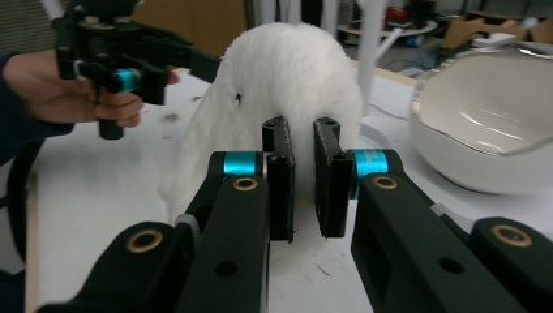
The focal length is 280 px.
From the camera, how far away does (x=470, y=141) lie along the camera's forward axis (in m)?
0.264

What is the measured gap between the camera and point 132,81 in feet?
0.630

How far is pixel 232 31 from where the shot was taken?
197.3 cm

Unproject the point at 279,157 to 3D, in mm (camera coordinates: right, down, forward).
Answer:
(1, 0, 87)

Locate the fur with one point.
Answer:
[287,78]

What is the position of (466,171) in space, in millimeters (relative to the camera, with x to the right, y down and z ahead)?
(147, 12, 218)

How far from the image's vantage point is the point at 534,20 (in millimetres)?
1974

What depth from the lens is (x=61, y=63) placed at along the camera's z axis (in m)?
0.194

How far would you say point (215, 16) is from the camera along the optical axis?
73.88 inches

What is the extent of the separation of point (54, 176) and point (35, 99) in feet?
0.327

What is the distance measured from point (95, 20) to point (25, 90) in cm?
9.6

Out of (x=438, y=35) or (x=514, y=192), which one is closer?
(x=514, y=192)

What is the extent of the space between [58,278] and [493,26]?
2666 millimetres

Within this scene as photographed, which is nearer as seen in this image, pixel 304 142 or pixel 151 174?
pixel 304 142

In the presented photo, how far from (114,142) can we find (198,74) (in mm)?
195

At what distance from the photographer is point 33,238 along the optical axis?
252 millimetres

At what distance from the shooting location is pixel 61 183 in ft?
1.027

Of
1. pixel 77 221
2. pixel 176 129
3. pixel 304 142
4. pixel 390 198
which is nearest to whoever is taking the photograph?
pixel 390 198
